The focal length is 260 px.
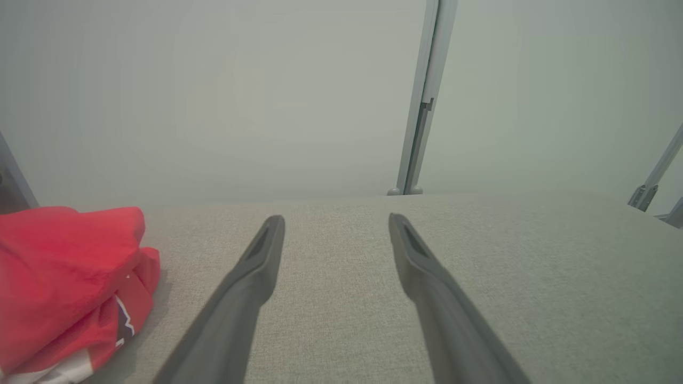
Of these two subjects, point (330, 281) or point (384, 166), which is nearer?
point (330, 281)

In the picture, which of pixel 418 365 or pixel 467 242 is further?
pixel 467 242

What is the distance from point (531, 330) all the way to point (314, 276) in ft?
0.723

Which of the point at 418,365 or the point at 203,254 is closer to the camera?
the point at 418,365

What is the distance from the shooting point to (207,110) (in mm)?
600

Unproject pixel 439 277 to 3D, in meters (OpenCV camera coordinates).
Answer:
(0.028, 0.021, 0.073)

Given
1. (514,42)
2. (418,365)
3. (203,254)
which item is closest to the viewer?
(418,365)

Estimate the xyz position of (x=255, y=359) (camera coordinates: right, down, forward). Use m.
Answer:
(-0.068, 0.123, 0.206)

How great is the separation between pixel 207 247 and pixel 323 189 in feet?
1.487

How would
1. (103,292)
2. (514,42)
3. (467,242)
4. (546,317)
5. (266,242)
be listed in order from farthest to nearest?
1. (514,42)
2. (467,242)
3. (546,317)
4. (103,292)
5. (266,242)

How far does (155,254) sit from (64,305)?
0.109 metres

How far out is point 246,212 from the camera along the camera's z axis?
427 millimetres

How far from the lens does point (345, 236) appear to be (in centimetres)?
36.1

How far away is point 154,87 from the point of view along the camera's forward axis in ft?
1.820

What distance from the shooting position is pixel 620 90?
0.741m

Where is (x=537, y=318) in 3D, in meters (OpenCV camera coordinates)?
(0.195, 0.114, 0.253)

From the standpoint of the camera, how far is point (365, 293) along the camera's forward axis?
27.3 cm

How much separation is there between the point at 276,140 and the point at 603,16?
0.907 m

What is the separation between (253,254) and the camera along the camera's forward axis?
0.086m

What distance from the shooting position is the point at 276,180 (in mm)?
721

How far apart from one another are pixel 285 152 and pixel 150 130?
312mm

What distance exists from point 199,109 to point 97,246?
497 millimetres

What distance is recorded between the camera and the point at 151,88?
0.555 metres
